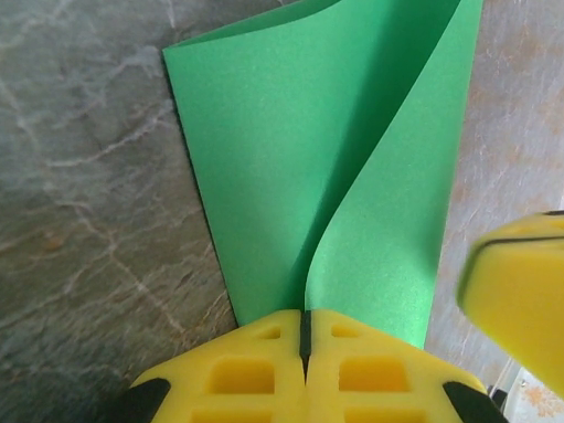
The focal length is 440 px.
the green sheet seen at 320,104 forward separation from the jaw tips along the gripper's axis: 0.3 in
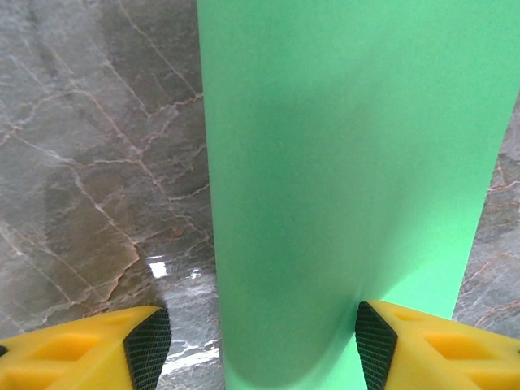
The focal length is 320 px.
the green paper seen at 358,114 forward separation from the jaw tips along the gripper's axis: 0.4 in
